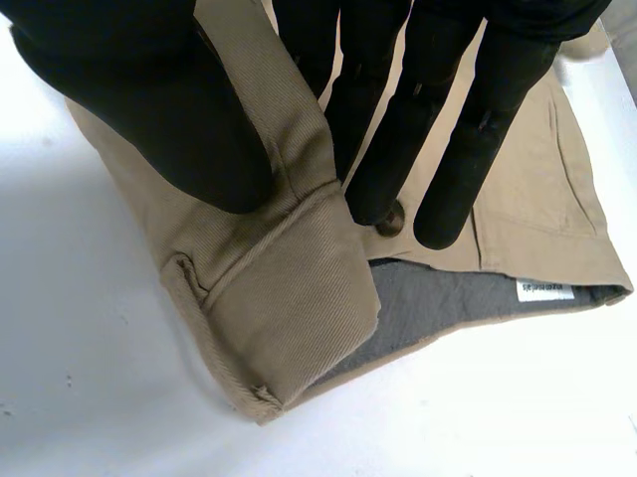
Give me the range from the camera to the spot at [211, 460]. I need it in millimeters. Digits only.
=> 128
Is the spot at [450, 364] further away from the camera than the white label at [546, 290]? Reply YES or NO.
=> NO
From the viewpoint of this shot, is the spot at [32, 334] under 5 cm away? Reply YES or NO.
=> NO
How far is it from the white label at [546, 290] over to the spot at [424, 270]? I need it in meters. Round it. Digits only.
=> 0.12
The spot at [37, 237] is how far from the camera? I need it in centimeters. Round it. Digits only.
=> 12
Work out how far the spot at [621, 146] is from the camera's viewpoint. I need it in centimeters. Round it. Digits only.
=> 49
